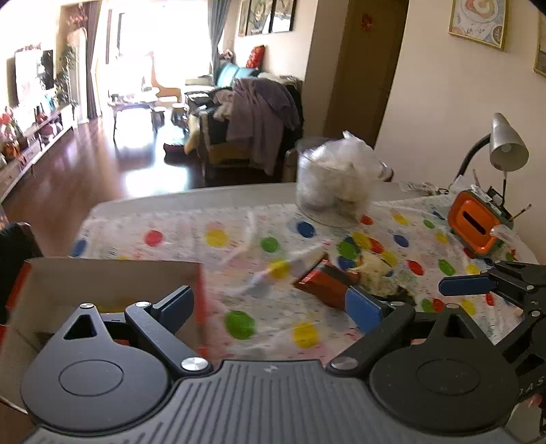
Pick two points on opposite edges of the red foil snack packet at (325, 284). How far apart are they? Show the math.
True size ≈ 6.0 cm
Edges: (318, 299), (336, 267)
Apparent size = √((336 - 318)² + (299 - 267)²) = 37 px
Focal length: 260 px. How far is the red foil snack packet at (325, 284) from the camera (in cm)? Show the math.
Distance from the camera = focal length · true size / apparent size = 260 · 6.0 / 37 = 42.2 cm
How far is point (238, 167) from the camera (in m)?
2.135
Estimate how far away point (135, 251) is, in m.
0.441
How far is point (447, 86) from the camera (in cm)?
79.6
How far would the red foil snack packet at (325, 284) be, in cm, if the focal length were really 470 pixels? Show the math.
Distance from the camera = focal length · true size / apparent size = 470 · 6.0 / 37 = 76.2 cm
